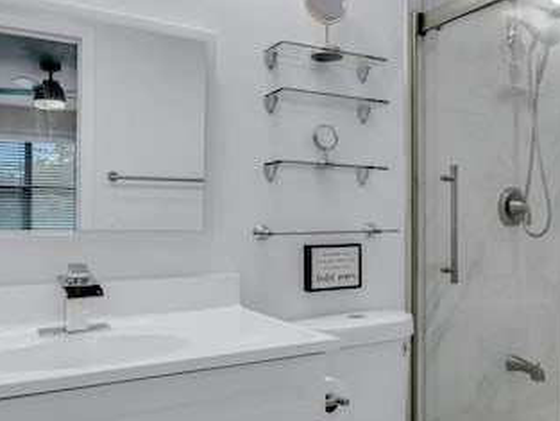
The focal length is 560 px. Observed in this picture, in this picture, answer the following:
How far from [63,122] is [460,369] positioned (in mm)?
1557

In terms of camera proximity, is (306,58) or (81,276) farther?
(306,58)

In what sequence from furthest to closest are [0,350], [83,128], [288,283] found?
[288,283], [83,128], [0,350]

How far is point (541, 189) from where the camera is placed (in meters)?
1.91

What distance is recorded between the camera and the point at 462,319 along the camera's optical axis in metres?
2.01

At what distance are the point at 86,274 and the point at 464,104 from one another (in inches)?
55.9

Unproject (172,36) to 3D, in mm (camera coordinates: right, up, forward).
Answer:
(-300, 488, 1625)

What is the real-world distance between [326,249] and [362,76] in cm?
63

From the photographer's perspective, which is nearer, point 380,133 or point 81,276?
point 81,276

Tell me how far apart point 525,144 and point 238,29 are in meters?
1.06

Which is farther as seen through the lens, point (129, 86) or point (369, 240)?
point (369, 240)

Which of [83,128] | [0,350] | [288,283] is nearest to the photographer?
[0,350]

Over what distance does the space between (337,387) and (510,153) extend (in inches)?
44.8

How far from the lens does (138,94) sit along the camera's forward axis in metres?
1.58

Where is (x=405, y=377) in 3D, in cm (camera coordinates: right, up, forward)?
(40, -54, 176)

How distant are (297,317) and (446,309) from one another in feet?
1.98

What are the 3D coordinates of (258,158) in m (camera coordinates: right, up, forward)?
(-0.06, 0.16, 1.76)

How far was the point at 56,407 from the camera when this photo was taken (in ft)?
3.07

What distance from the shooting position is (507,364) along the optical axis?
6.44 feet

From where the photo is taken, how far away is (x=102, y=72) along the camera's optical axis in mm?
1531

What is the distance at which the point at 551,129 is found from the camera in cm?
192

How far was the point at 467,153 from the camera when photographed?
6.56ft

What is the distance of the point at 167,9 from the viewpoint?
1647 millimetres
